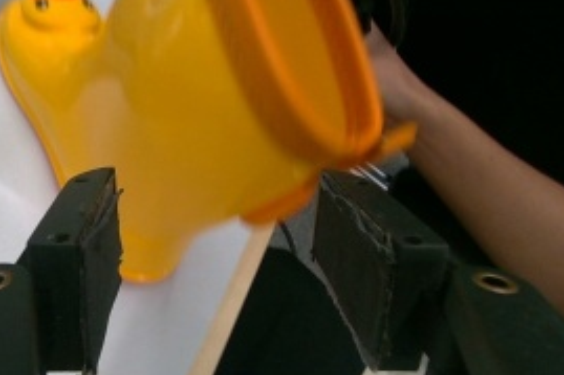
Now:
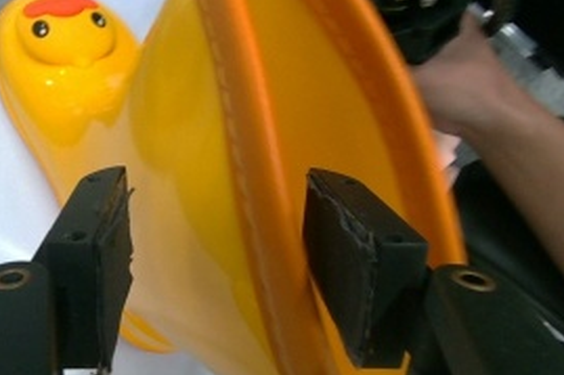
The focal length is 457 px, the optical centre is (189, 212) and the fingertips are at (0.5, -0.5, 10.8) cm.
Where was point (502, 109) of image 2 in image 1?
[411, 96]
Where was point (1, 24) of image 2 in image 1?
[8, 5]
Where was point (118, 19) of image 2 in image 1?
[103, 11]
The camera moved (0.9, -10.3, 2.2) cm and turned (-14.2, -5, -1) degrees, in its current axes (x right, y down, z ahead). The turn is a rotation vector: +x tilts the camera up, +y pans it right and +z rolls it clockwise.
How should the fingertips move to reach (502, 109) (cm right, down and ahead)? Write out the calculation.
Same point in image 1: (411, 96)
Lens distortion: small
Corrected for the turn = (411, 96) rotated by (14.2, 5, 1) degrees = (493, -41)
Parallax in y = -41 - 109 = -150 px
Pixels from centre = -41 - 212 = -253 px
Depth = (focal length * move down - pixels from centre * move ahead) / parallax = (457 * (-10.3) - (-253) * 2.2) / (-150) = (-4707.1 - (-556.6)) / (-150) = -4150.5 / (-150) = 27.7 cm
Right of the camera: about 19.2 cm
Down from the camera: about -6.3 cm
Offset = (right, down, depth) - fingertips = (19.2, -6.3, 27.7) - (0.5, -0.5, 10.8) = (18.7, -5.8, 16.9) cm
Is that point where the fingertips would close? no
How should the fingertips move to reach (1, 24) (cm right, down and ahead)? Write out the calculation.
Same point in image 1: (8, 5)
Lens distortion: small
Corrected for the turn = (8, 5) rotated by (14.2, 5, 1) degrees = (33, -145)
Parallax in y = -145 - 24 = -169 px
Pixels from centre = -145 - 212 = -357 px
Depth = (focal length * move down - pixels from centre * move ahead) / parallax = (457 * (-10.3) - (-357) * 2.2) / (-169) = (-4707.1 - (-785.4)) / (-169) = -3921.7 / (-169) = 23.2 cm
Right of the camera = (x - centre x) * depth / focal length = (1 - 189) * 23.2 / 457 = -9.5 cm
Down from the camera = (y - centre y) * depth / focal length = (24 - 212) * 23.2 / 457 = -9.5 cm
Offset = (right, down, depth) - fingertips = (-9.5, -9.5, 23.2) - (0.5, -0.5, 10.8) = (-10.0, -9.0, 12.4) cm
Is that point where the fingertips would close? no
